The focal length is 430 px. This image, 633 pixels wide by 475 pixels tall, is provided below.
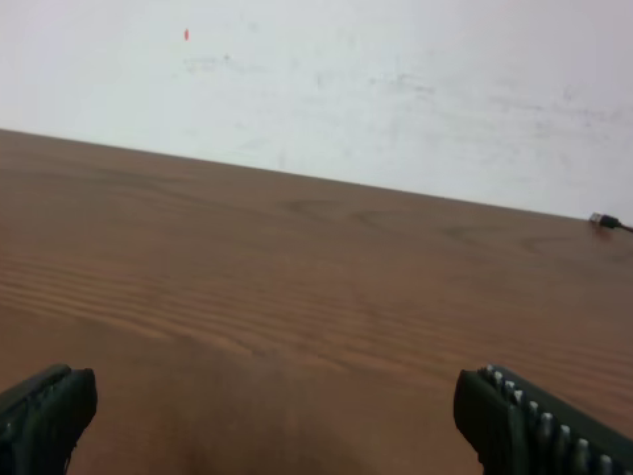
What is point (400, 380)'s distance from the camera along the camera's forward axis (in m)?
0.324

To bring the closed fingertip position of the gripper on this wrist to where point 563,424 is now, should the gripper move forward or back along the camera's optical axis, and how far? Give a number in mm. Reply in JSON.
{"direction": "back", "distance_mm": 21}

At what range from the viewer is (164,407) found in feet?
0.882

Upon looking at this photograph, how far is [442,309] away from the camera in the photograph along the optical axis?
40.7 centimetres

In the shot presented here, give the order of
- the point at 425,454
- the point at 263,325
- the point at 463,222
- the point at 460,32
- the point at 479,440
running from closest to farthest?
the point at 479,440
the point at 425,454
the point at 263,325
the point at 460,32
the point at 463,222

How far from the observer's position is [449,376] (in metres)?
0.335

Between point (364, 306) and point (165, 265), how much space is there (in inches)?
7.40

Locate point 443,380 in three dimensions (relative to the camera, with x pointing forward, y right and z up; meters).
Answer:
(0.331, 0.095, -0.108)

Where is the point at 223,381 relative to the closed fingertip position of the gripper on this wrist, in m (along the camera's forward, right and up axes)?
(0.199, -0.056, -0.067)

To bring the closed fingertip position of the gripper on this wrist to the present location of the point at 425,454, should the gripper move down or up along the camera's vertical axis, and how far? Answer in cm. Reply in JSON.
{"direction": "down", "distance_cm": 10.3}

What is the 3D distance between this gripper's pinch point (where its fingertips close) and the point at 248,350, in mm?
237

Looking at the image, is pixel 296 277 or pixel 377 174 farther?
pixel 377 174

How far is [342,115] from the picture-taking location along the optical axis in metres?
0.576

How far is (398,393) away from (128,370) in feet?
0.630

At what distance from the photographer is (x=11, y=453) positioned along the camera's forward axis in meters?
0.072

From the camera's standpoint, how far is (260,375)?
0.305 meters

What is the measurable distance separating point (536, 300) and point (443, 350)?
0.479 feet

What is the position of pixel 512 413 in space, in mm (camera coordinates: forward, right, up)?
(88, 39, -35)

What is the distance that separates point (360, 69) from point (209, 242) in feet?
0.967

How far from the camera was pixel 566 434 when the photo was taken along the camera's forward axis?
7.3 cm

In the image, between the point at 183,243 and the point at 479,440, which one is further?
the point at 183,243

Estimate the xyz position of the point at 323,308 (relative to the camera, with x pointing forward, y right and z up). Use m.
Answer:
(0.380, 0.006, -0.062)

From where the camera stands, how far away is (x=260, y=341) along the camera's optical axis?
33.2cm

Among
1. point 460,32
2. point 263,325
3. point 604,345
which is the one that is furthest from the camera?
point 460,32

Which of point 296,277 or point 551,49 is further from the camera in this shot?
point 551,49

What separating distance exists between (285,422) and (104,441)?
4.34 inches

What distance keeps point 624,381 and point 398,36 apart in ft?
1.383
